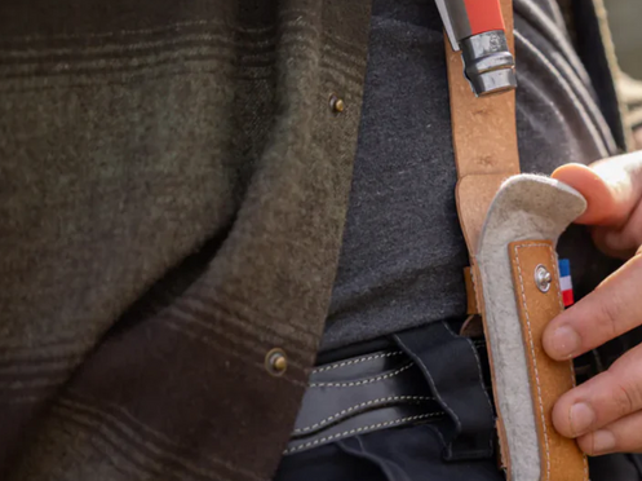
Q1. Determine the length of the belt loop located at column 454, row 387. A rough figure will do. Reply in plain English.
A1. My estimate is 5 centimeters.

Q2. Edge to edge, how wide is the belt loop located at column 454, row 387? A rough figure will do. Reply in plain English.
A2. Around 2 centimeters across.

Q3. What is the distance between the camera and the tan leather sheath located at column 534, row 308? A rough figure will do. Reply in plain English.
A3. 60 centimeters, roughly.

Q4. Could you estimate how far the gray t-shirt located at column 415, row 113 is from the camera? A rough figure will do. Reply in plain English.
A4. About 61 centimeters.

Q5. How far from the tan leather sheath located at column 534, row 308 is the belt loop located at column 454, row 387? A rough figure will do. Reply in plain English.
A5. Approximately 4 centimeters.

